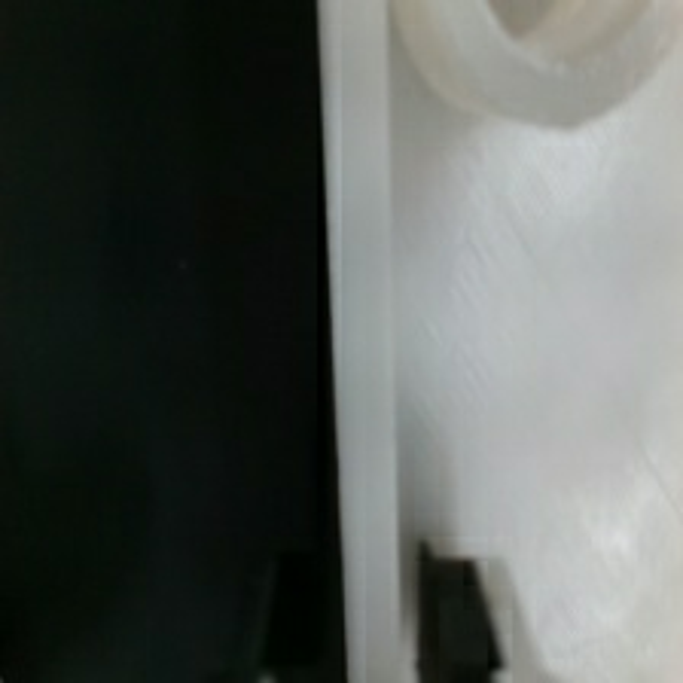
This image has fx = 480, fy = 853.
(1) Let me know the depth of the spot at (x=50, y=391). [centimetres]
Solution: 8.9 cm
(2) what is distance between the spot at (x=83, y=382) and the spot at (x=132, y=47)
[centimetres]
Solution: 3.6 cm
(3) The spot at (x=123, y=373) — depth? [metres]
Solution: 0.090 m
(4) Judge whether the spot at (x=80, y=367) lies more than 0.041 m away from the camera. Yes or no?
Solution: yes
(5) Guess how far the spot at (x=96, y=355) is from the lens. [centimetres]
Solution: 8.9 cm
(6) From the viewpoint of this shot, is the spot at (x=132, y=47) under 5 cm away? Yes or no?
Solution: no
